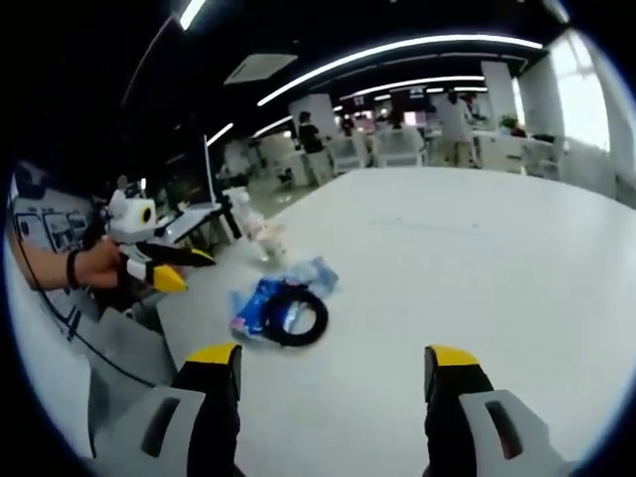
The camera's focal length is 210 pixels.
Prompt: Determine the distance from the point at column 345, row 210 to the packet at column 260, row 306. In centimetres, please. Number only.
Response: 43.0

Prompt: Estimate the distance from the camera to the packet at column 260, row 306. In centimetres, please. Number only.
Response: 35.5

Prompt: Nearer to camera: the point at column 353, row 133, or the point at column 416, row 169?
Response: point at column 416, row 169

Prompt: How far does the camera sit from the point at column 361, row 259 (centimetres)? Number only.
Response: 42.8

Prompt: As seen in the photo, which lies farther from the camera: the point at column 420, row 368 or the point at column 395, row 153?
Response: point at column 395, row 153

